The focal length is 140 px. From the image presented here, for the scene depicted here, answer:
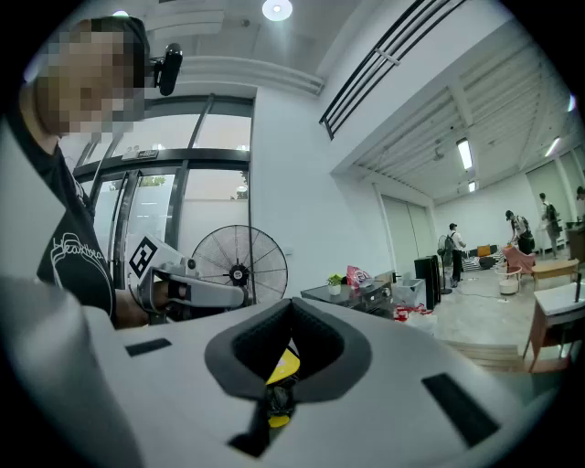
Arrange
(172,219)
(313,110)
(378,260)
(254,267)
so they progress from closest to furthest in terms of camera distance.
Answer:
(254,267), (172,219), (378,260), (313,110)

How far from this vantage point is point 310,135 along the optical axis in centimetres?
208.7

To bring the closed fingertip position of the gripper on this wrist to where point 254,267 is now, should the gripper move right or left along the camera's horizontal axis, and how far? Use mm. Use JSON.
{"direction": "left", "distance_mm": 301}

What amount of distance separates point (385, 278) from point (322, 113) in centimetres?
349.5

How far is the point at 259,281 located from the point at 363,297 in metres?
0.791

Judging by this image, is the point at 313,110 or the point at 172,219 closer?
the point at 172,219

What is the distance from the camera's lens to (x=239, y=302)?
15.7 cm

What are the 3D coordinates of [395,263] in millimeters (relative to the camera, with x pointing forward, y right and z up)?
(2105, 1864, -582)

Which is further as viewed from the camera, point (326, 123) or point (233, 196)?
point (326, 123)

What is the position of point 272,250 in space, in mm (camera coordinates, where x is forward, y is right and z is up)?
(1138, -156, -163)

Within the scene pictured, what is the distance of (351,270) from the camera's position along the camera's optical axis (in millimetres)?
1050

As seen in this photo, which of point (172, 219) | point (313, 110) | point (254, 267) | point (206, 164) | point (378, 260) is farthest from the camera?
point (313, 110)

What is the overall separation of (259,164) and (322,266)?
1.481 meters

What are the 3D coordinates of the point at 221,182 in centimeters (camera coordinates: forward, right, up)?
(170.3, -94.9, 66.7)

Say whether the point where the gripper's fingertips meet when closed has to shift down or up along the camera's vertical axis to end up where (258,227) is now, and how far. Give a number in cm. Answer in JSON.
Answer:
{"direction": "up", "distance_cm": 9.8}

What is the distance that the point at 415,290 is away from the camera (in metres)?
1.411

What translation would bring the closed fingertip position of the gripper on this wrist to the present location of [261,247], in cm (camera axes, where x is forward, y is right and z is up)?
(102.9, -24.1, -8.0)

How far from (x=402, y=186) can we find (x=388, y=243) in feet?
6.143

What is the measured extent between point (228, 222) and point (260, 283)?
0.923 metres

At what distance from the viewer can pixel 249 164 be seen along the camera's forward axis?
66.05 inches

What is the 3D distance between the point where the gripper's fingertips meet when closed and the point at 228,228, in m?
1.073

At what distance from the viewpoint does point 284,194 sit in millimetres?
1638

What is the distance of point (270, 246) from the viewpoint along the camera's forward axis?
1.138 meters

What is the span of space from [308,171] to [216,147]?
1434 millimetres

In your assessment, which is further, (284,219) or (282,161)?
(282,161)

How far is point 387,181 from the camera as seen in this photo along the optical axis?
2576 mm

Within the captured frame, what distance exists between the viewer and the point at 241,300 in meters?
0.159
